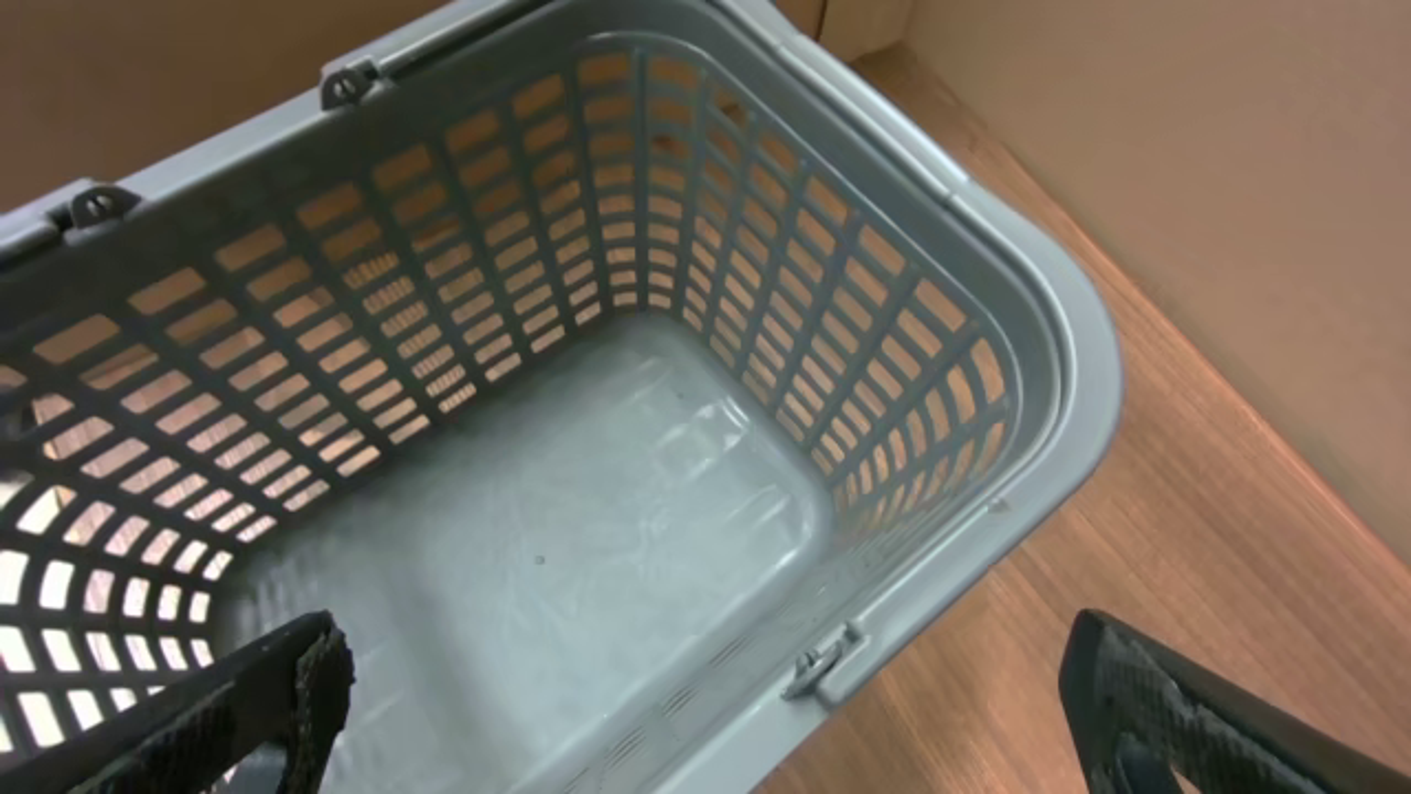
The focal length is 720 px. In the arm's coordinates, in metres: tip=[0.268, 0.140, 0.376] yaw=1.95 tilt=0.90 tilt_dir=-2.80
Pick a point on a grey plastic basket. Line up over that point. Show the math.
Grey plastic basket: pixel (565, 362)
Spot straight below the gripper: (670, 719)
Gap right in the image: about -0.083 m
Gap up in the image: about 0.230 m
Image right, in the arm's axes = (cos(yaw), sin(yaw)) = (cos(1.95), sin(1.95)) = (-0.370, 0.929)
Image up, in the arm's axes = (-sin(yaw), cos(yaw)) = (-0.929, -0.370)
Move = gap right * image right + gap up * image up = -0.083 * (-0.370, 0.929) + 0.230 * (-0.929, -0.370) = (-0.183, -0.162) m
New position = tip + move = (0.268, 0.140) + (-0.183, -0.162) = (0.085, -0.022) m
Length of the move = sqrt((-0.183)^2 + (-0.162)^2) = 0.244 m
Lined up to begin with (within 0.02 m)? 0.244 >= 0.02, so no
